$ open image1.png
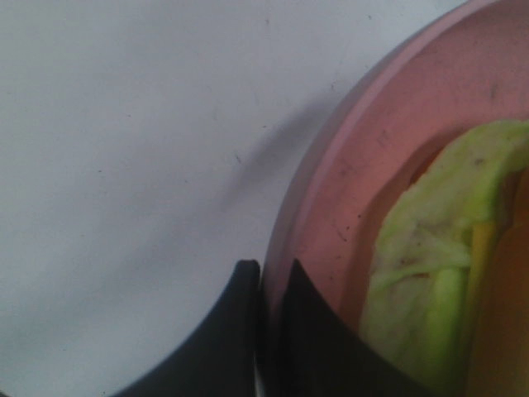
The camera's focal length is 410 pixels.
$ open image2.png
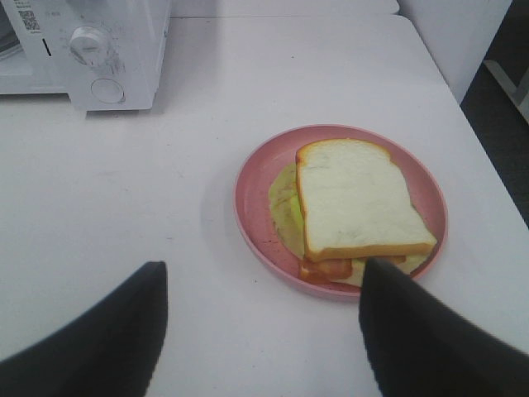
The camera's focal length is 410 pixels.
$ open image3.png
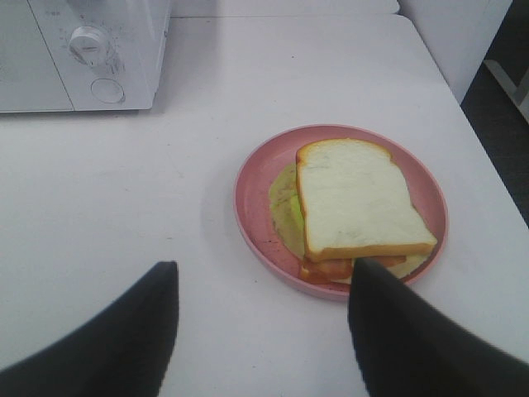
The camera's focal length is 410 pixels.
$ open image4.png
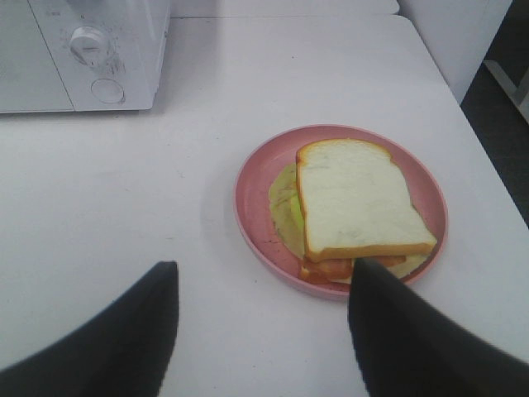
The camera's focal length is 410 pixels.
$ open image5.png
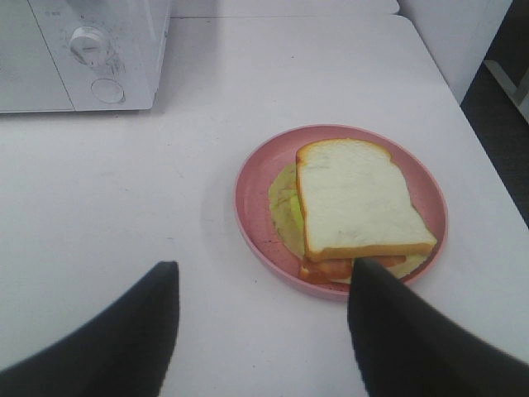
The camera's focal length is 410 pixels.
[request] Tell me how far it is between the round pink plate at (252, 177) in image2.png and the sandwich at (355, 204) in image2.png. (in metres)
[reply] 0.119
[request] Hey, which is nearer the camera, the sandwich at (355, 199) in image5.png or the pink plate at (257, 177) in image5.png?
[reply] sandwich
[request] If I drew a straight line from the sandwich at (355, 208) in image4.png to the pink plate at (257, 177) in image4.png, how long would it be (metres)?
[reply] 0.120
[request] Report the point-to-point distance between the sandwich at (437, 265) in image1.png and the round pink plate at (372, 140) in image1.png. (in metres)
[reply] 0.041
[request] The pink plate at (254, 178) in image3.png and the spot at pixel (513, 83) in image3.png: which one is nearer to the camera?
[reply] pink plate at (254, 178) in image3.png
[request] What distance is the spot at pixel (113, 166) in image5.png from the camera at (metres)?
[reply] 0.468
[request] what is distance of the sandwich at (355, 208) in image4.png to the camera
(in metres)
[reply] 0.370
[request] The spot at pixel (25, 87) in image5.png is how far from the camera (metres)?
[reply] 0.473
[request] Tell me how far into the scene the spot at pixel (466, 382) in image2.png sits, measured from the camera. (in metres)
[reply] 0.066
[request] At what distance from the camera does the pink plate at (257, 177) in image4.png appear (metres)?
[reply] 0.445
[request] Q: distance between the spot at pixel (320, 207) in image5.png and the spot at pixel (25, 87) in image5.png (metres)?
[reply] 0.361
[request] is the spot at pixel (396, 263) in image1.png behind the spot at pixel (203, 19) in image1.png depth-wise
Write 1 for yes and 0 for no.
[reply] 0
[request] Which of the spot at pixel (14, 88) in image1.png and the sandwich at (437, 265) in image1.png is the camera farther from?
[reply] spot at pixel (14, 88) in image1.png
